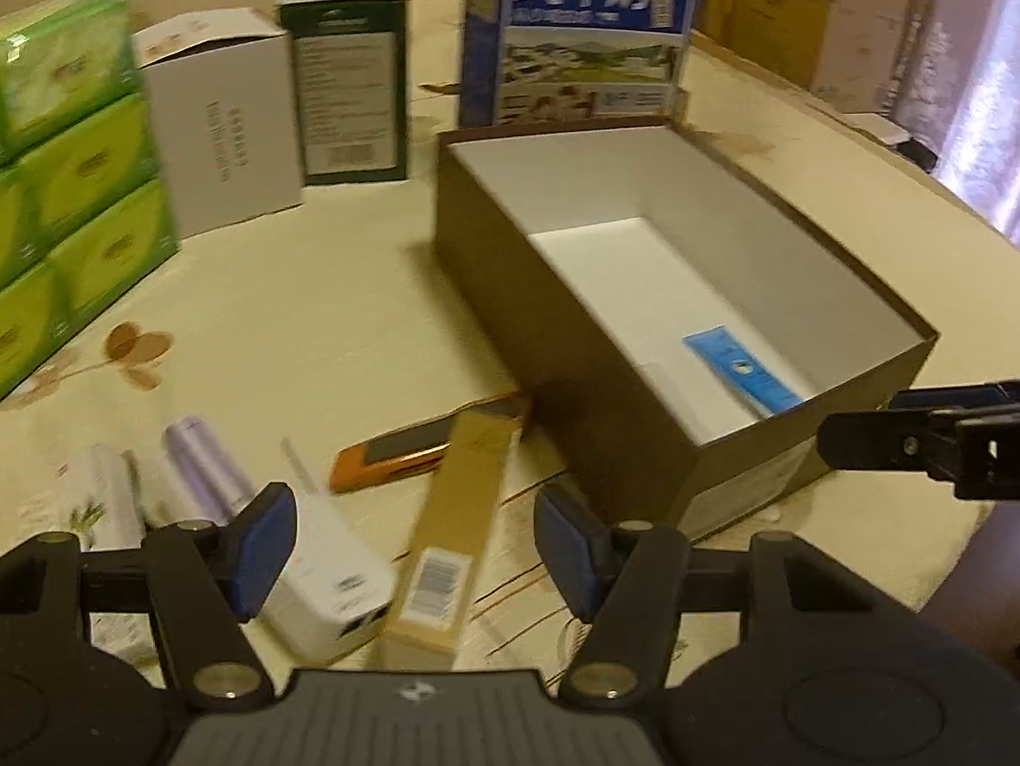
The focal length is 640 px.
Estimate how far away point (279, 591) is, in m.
0.29
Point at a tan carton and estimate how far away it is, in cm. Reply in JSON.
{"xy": [456, 530], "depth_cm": 30.1}
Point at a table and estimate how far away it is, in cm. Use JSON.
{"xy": [306, 310], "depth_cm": 51.5}
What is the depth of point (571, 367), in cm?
36.6
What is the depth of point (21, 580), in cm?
7.7
